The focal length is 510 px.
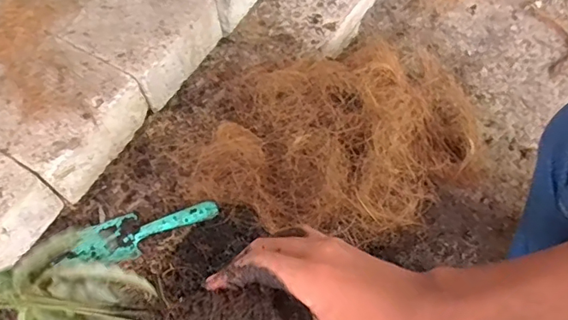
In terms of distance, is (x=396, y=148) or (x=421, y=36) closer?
(x=396, y=148)

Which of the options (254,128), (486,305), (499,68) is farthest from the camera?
(499,68)

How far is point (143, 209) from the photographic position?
787 millimetres

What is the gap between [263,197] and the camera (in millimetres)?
744

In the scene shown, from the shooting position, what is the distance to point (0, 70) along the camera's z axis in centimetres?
81.0

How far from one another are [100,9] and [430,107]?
1.891ft

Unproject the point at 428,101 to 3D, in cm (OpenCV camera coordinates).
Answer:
(23.4, -9.5, 81.9)

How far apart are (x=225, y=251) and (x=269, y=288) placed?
17.42 inches

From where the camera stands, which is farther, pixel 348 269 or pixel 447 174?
pixel 447 174

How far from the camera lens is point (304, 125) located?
769 millimetres

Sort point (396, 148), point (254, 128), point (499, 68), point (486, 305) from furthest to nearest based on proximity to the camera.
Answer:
point (499, 68) → point (254, 128) → point (396, 148) → point (486, 305)

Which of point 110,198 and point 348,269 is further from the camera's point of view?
point 110,198

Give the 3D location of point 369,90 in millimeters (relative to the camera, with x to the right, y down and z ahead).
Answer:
(128, -104, 757)

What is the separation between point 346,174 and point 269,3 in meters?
0.423

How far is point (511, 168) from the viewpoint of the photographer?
2.834ft

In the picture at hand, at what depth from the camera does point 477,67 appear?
3.146 ft

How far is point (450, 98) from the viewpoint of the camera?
83.3 cm

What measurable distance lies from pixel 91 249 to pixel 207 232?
0.572 feet

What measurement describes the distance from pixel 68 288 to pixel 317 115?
1.430 ft

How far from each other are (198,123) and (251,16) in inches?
9.65

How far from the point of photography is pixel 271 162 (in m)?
0.760

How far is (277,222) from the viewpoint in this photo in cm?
74.4

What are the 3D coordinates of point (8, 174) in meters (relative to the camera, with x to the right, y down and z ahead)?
(-0.389, 0.020, 0.715)
